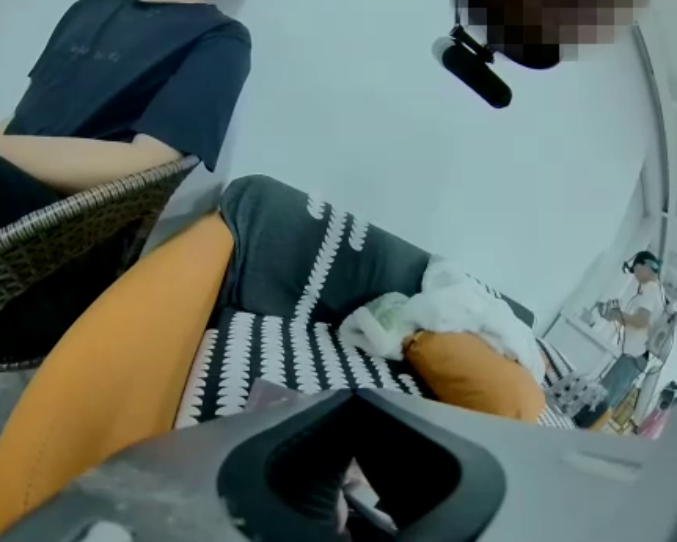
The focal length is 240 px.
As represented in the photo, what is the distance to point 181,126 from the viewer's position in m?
0.264

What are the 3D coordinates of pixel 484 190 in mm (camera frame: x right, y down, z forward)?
(480, -266, 686)

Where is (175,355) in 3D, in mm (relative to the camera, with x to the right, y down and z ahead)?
(-173, 89, 217)

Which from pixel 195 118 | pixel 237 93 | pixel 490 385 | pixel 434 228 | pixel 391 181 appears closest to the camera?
pixel 195 118

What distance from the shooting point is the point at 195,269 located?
11.80 inches

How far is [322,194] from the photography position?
582 millimetres

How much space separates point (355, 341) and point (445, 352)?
8.44 inches

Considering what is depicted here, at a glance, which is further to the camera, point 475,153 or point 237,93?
point 475,153

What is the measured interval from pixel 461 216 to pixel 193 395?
81.0 centimetres

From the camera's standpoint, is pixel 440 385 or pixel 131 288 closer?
pixel 131 288

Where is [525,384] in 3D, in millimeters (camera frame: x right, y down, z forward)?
(488, 299, 490)

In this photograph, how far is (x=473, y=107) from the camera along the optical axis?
0.556 m

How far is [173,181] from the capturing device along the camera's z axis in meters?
0.247

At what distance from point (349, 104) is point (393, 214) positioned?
0.311 metres

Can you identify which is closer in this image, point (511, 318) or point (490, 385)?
point (490, 385)

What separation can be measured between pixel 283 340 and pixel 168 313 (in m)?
0.283

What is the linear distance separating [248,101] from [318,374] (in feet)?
1.954

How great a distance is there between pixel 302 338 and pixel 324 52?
2.153 ft

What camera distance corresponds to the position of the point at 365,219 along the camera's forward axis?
634mm

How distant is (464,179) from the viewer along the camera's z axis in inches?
25.65

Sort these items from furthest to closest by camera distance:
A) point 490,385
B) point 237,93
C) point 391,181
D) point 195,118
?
point 391,181
point 490,385
point 237,93
point 195,118

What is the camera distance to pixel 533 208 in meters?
0.771

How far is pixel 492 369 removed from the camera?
1.532ft
